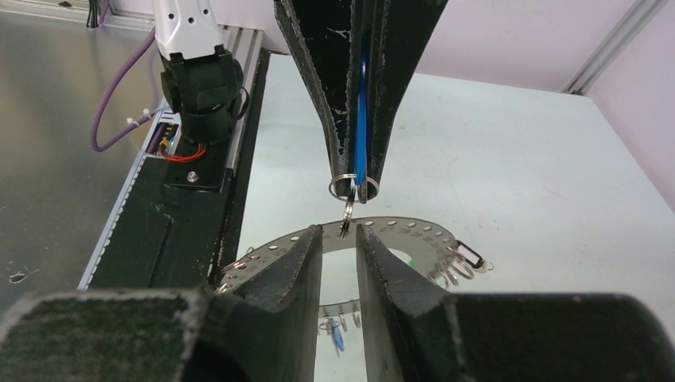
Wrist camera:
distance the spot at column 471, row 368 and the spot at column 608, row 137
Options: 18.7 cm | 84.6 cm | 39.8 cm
84.6 cm

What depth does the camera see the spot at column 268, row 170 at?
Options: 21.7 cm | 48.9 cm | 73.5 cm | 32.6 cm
48.9 cm

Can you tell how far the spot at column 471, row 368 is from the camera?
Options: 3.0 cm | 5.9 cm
3.0 cm

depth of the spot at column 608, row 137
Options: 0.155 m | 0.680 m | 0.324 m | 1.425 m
0.680 m

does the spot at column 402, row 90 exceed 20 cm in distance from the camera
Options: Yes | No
No

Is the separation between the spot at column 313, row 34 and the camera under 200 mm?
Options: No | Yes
Yes

